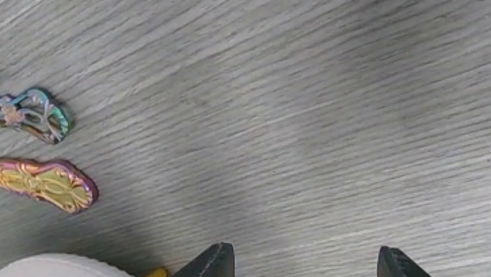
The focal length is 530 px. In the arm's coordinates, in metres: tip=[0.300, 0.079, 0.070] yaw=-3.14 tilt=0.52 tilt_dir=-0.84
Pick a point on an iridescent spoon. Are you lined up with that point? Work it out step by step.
Iridescent spoon: at (56, 183)
Spot straight below the gripper: (359, 172)
Error right in the picture ≈ -0.142 m
Error up in the picture ≈ -0.029 m
Picture right, in the arm's axes = (cos(yaw), sin(yaw)) = (cos(-3.14), sin(-3.14)) = (-1.000, -0.002)
Picture up, in the arm's axes = (-sin(yaw), cos(yaw)) = (0.002, -1.000)
Move = error right · picture right + error up · picture up = -0.142 · (-1.000, -0.002) + (-0.029) · (0.002, -1.000) = (0.142, 0.029) m
Goal = tip + move = (0.300, 0.079) + (0.142, 0.029) = (0.442, 0.108) m
Length of the move = √(0.142² + 0.029²) = 0.145 m
Lined up (within 0.02 m)? 0.145 ≥ 0.02, so no
